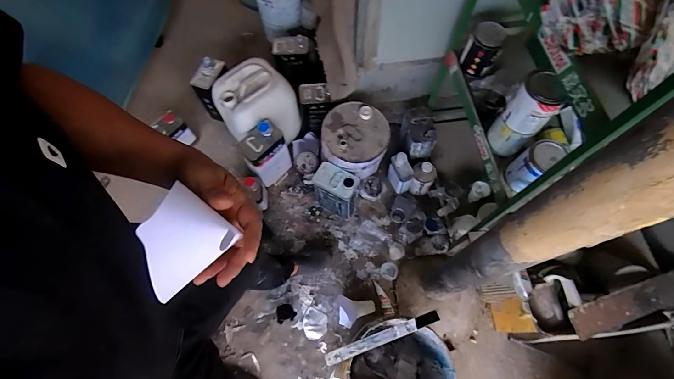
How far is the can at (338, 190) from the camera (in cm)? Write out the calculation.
Edges: (311, 178), (354, 200)
Actual size ≈ 20.0 cm
Size in the image = √((354 - 311)² + (200 - 178)²) = 48 px
Focal length ≈ 340 px
Distance from the camera = focal length × actual size / size in the image = 340 × 20.0 / 48 = 141.7 cm
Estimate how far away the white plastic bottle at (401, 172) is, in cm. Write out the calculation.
Edges: (400, 152), (400, 194)
Actual size ≈ 18.2 cm
Size in the image = 194 - 152 = 42 px
Distance from the camera = focal length × actual size / size in the image = 340 × 18.2 / 42 = 147.3 cm
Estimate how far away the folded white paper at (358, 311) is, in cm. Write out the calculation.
Edges: (337, 311), (375, 311)
Actual size ≈ 14.4 cm
Size in the image = 375 - 337 = 38 px
Distance from the camera = focal length × actual size / size in the image = 340 × 14.4 / 38 = 128.8 cm
